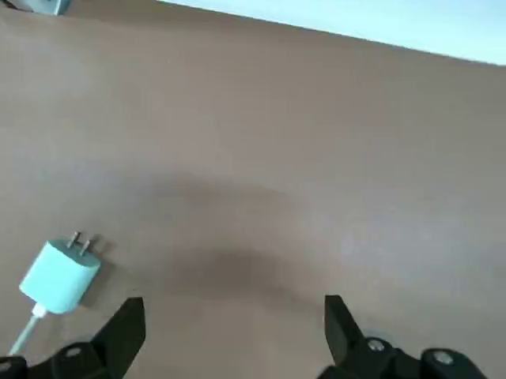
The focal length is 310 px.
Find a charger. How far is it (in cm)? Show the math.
Pixel: (59, 275)
Endpoints: (22, 280), (71, 310)
Apparent size = √((71 - 22)² + (310 - 280)²) = 57 px
Real size ≈ 4.3 cm
Distance from the camera = focal length × real size / apparent size = 310 × 4.3 / 57 = 23.4 cm
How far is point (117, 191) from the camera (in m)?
0.264
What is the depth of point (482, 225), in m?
0.237
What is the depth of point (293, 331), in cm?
24.2
